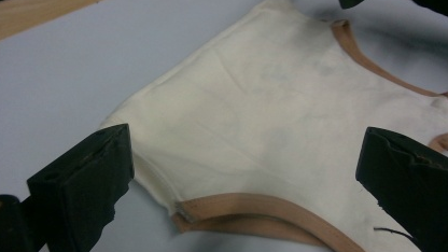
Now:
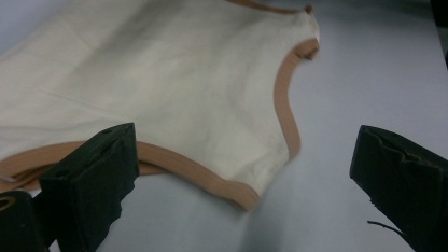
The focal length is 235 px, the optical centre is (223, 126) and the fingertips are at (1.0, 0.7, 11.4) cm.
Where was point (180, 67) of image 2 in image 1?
[326, 129]
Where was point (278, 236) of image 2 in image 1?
out of view
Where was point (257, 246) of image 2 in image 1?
out of view
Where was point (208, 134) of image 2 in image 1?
[366, 216]
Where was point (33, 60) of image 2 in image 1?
[191, 88]
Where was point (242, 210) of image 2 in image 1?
out of view
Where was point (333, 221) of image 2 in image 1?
out of view
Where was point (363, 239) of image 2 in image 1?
out of view
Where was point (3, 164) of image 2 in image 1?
[193, 206]
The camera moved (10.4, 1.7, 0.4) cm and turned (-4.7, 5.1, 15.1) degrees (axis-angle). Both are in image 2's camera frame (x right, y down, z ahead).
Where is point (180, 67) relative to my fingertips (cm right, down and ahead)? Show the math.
In image 1: (326, 129)
Lens distortion: small
Without the rotation = (326, 129) rotated by (4.7, -5.1, -15.1) degrees = (298, 87)
Shift in x = 298 - 180 = 118 px
Pixels from centre = 298 - 223 = 75 px
Depth = (focal length * move right - pixels from centre * move ahead) / shift = (235 * 10.4 - 75 * 0.4) / 118 = (2444 - 30) / 118 = 2414 / 118 = 20.5 cm
Right of the camera = (x - centre x) * depth / focal length = (180 - 223) * 20.5 / 235 = -3.8 cm
Down from the camera = (y - centre y) * depth / focal length = (67 - 126) * 20.5 / 235 = -5.1 cm
From the fingertips = (right, down, depth) - fingertips = (-3.8, -5.1, 20.5) - (1.0, 0.7, 11.4) = (-4.8, -5.8, 9.1) cm
Is that point where the fingertips would close? no
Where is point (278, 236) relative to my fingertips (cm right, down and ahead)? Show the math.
In image 1: out of view, so can't triangulate
Estimated depth ≈ 13.2 cm
Right of the camera = (x - centre x) * depth / focal length = (278 - 223) * 13.2 / 235 = 3.1 cm
Down from the camera = (y - centre y) * depth / focal length = (236 - 126) * 13.2 / 235 = 6.2 cm
From the fingertips = (right, down, depth) - fingertips = (3.1, 6.2, 13.2) - (1.0, 0.7, 11.4) = (2.1, 5.5, 1.8) cm
Is that point where the fingertips would close? no
